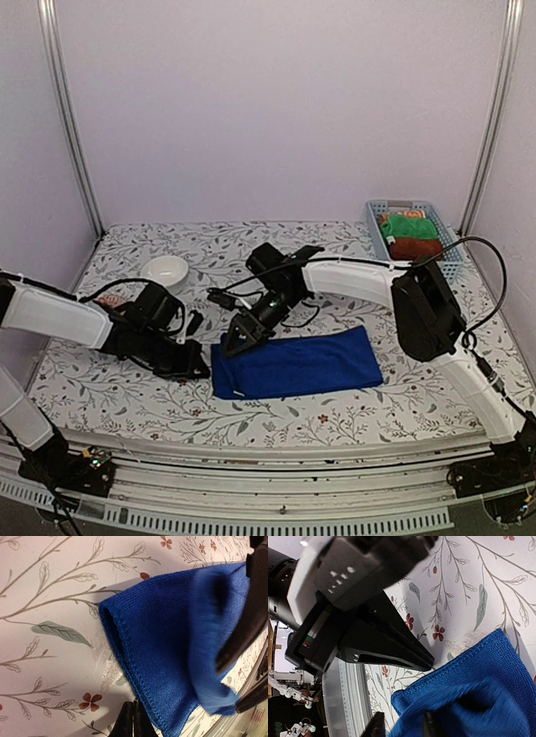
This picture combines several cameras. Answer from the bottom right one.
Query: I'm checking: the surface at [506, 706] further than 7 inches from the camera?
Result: no
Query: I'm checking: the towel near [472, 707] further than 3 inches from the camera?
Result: yes
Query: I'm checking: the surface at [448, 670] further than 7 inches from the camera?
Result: no
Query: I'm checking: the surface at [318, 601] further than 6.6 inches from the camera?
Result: no
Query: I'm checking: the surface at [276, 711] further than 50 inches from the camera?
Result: no
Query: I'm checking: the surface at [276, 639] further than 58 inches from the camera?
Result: yes
